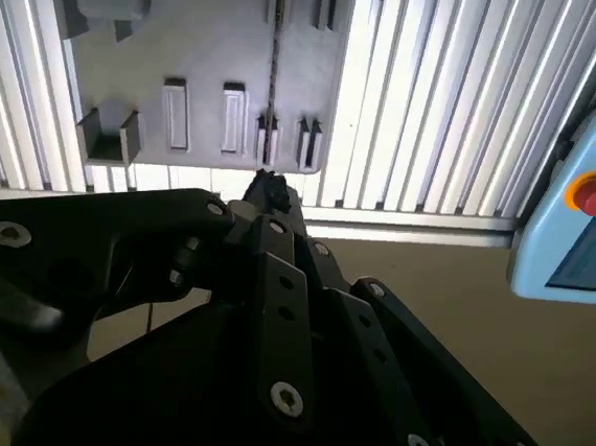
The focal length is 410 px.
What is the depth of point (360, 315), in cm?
9.4
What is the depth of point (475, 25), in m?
0.32
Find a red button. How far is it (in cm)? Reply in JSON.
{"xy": [586, 195], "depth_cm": 33.2}
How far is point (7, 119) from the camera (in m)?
0.35
